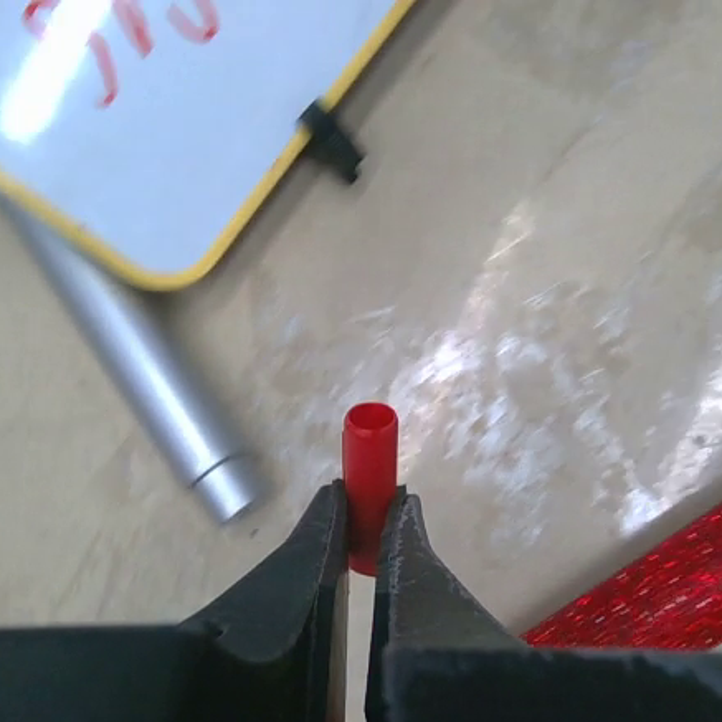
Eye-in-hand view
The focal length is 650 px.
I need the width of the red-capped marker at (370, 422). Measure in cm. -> about 1.0 centimeters
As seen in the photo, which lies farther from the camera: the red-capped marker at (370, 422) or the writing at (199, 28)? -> the writing
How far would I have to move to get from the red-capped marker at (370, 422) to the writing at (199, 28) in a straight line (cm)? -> about 21.0 centimeters
